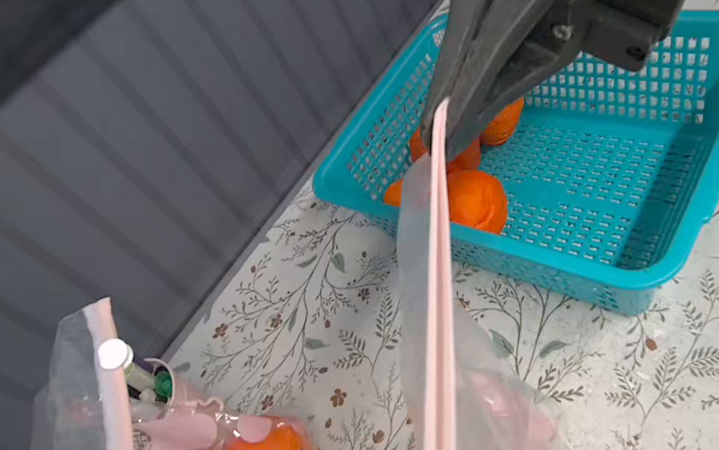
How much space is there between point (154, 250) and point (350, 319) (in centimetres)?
25.4

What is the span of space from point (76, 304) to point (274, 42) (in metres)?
0.36

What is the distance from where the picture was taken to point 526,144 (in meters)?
0.58

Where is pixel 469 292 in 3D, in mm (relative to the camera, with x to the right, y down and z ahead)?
(107, 62, 505)

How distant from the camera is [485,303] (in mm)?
488

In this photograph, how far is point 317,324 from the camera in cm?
57.4

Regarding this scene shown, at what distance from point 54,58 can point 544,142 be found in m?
0.48

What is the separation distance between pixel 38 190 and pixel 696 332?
1.978 ft

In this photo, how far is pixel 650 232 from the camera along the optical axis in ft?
1.47

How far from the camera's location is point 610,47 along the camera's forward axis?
7.92 inches

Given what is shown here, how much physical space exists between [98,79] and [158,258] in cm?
19.0

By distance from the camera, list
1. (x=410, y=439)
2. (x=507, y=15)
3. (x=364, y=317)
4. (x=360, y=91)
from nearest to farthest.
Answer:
(x=507, y=15)
(x=410, y=439)
(x=364, y=317)
(x=360, y=91)

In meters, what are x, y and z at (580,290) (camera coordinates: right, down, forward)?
(0.177, 0.049, 0.408)

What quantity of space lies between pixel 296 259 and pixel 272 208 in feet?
0.44

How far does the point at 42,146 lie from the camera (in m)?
0.56

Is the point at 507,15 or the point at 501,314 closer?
the point at 507,15

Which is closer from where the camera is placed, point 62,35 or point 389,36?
point 62,35

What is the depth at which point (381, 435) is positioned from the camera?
460mm

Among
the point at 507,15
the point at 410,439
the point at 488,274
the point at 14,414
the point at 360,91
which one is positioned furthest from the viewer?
the point at 360,91

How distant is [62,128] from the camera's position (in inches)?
22.56

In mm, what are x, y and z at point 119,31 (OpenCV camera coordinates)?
(-232, -177, 590)

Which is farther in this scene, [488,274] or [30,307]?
[30,307]

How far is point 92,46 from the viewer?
576 mm
